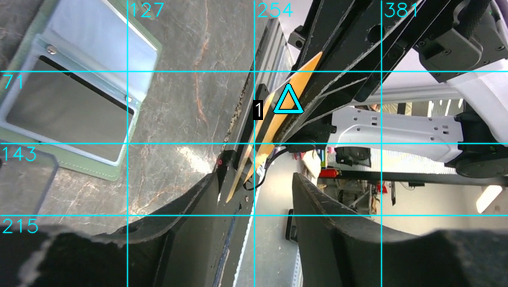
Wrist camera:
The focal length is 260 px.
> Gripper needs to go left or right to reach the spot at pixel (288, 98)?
right
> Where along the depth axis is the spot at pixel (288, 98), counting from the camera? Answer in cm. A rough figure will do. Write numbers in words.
fifteen centimetres
